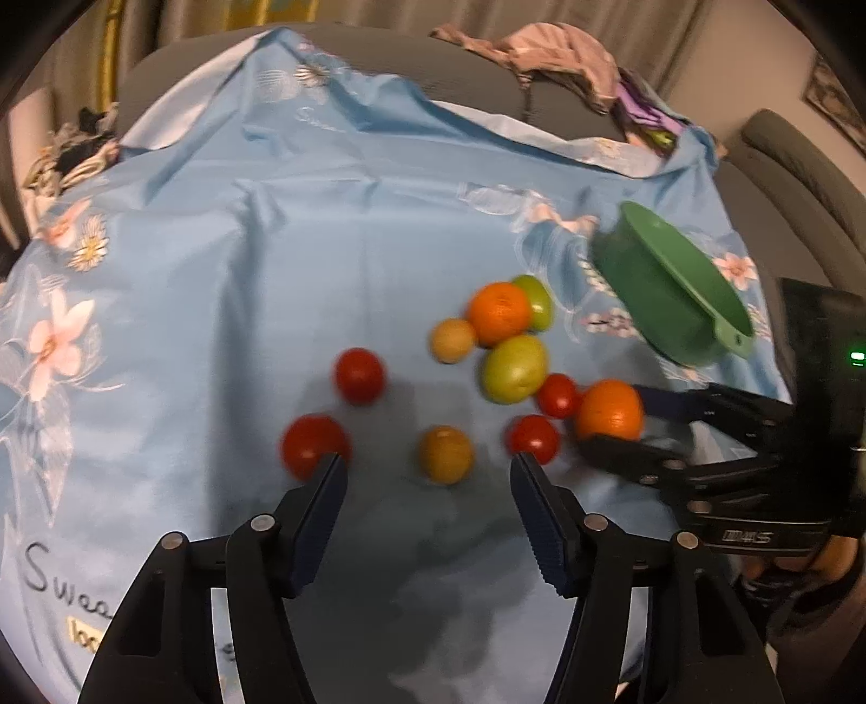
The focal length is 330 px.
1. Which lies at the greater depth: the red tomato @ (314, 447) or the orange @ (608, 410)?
the orange
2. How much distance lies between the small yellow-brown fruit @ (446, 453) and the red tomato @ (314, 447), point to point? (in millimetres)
roughly 57 mm
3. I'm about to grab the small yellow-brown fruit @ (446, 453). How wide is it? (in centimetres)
roughly 2.6 cm
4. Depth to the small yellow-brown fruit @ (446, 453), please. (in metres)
roughly 0.144 m
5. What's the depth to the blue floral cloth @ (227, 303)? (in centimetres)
roughly 15.2 cm
